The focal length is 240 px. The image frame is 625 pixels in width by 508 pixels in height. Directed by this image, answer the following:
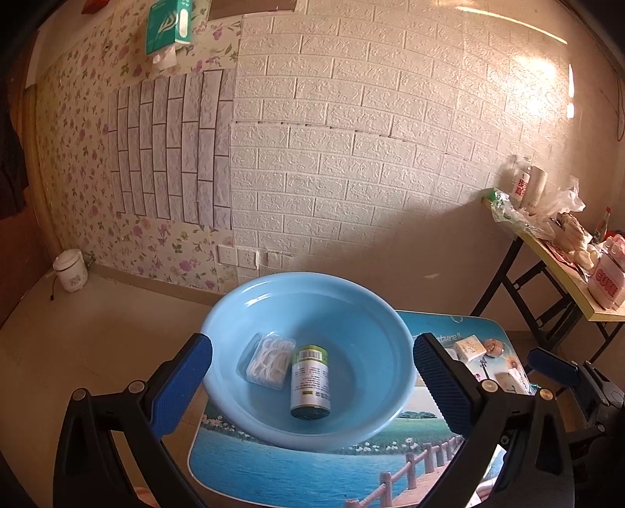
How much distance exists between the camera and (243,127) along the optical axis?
650 mm

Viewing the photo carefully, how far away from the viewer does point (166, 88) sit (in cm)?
55.9

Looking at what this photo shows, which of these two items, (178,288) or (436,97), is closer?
(436,97)

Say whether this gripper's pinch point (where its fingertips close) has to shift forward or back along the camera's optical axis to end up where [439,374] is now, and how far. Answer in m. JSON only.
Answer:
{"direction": "back", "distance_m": 0.051}

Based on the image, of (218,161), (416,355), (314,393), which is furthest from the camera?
(218,161)

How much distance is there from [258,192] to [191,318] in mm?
716

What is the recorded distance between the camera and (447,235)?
78.4 centimetres

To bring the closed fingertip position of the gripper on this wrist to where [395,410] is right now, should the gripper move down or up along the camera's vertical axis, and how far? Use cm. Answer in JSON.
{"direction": "down", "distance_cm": 10.5}

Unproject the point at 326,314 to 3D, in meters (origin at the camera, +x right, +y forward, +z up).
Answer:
(0.023, 0.369, -0.077)

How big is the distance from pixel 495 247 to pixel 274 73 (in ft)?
3.377

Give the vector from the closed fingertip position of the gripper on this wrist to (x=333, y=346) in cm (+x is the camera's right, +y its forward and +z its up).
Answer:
(3.4, 23.5, -9.5)

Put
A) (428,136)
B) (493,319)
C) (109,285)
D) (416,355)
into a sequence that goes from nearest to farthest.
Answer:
(416,355) → (428,136) → (493,319) → (109,285)

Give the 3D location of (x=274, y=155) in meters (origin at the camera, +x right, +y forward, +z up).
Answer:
(-0.120, 0.701, 0.347)

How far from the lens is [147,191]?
80.2cm

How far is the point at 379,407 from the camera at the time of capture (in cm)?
21.2

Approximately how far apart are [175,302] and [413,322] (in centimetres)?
115.1

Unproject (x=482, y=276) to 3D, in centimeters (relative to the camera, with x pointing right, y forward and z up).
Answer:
(74.2, 85.6, -4.7)

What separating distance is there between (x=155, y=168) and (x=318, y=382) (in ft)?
3.097

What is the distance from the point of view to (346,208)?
2.561 ft

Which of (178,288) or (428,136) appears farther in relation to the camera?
(178,288)

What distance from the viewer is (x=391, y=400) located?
208mm

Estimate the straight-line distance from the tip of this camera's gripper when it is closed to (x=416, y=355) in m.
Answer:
0.059

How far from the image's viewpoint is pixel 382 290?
3.138ft

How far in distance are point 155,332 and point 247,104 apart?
1.062 meters

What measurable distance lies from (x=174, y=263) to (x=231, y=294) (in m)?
0.888

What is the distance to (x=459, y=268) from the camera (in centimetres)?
85.3
